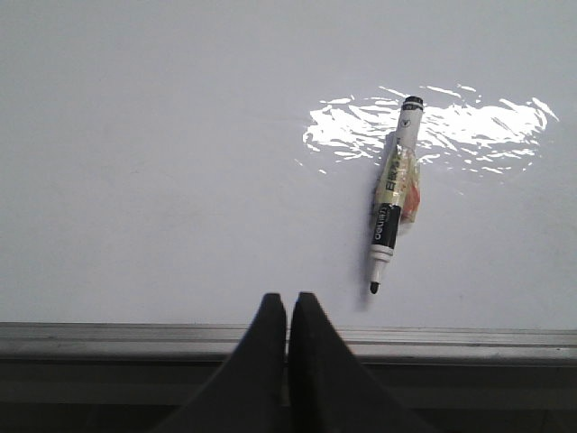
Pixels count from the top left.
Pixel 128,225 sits 29.9 centimeters from the camera.
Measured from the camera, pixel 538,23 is 36.6 centimeters away.
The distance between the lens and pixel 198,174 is 31.3 centimeters.
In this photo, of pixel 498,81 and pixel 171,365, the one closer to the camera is pixel 171,365.
